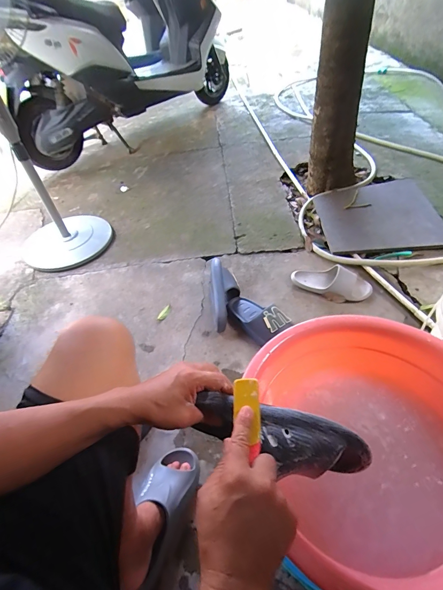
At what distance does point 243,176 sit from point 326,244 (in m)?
0.69

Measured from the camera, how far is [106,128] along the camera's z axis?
215.3 centimetres

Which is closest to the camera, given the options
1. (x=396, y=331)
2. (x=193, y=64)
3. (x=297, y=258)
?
(x=396, y=331)

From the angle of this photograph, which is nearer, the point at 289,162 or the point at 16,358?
the point at 16,358

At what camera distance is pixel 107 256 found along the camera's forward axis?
1364 millimetres

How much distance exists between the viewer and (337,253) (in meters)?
1.27

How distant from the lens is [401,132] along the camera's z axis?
77.83 inches

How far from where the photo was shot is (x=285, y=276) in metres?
1.23

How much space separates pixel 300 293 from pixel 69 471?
0.92 m

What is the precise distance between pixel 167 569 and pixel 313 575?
39.7 centimetres

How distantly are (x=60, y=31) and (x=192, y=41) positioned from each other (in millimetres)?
1036

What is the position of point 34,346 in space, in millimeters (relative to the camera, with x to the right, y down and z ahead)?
(-616, 170, 1050)

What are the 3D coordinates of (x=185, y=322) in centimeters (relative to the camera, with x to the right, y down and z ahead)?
(-12.4, 9.6, 111.2)

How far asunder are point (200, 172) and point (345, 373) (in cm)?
151.4

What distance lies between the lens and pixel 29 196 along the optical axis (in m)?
1.74

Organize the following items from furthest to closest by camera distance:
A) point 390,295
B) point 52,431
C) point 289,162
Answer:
point 289,162
point 390,295
point 52,431

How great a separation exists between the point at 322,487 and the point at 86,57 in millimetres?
1923

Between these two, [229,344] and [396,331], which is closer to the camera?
[396,331]

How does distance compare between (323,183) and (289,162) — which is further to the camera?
(289,162)

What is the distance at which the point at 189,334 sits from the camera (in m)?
1.07

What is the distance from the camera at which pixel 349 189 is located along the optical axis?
4.912 ft

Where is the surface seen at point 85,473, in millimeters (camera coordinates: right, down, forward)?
(-184, 243, 432)

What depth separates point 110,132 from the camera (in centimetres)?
217.2
